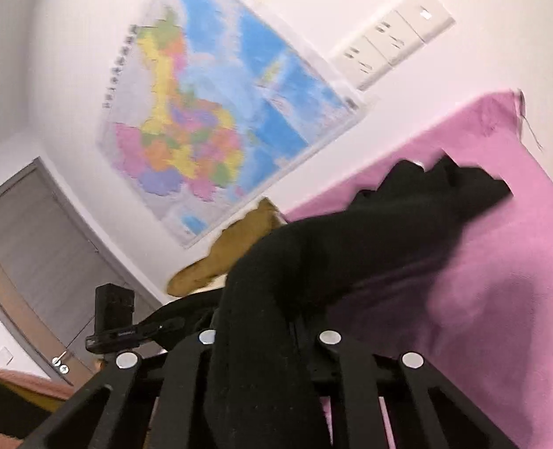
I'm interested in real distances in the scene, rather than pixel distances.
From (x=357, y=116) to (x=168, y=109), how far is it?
535 mm

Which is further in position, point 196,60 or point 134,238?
point 134,238

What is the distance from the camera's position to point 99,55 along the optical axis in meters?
0.663

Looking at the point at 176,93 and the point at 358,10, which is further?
the point at 176,93

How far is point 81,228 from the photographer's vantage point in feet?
4.761

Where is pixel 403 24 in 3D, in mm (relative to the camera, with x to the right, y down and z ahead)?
(232, -353, 346)

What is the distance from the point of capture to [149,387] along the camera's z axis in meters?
0.063

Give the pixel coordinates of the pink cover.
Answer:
(508, 286)

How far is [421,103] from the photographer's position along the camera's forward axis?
427 mm

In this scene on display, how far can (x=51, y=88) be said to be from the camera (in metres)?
0.891

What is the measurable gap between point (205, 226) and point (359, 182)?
59.0cm

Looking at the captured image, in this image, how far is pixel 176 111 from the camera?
2.280 ft

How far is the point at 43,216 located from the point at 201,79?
4.901 ft

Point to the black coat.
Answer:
[353,242]

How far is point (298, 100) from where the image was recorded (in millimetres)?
538

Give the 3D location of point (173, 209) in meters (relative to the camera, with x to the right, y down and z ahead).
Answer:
(-0.395, -0.055, 0.993)

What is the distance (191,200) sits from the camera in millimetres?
904

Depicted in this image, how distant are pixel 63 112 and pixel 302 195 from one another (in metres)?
1.257

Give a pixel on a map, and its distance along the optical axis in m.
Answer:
(221,118), 0.651 m

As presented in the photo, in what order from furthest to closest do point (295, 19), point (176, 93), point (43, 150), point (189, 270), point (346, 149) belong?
point (43, 150), point (189, 270), point (176, 93), point (346, 149), point (295, 19)
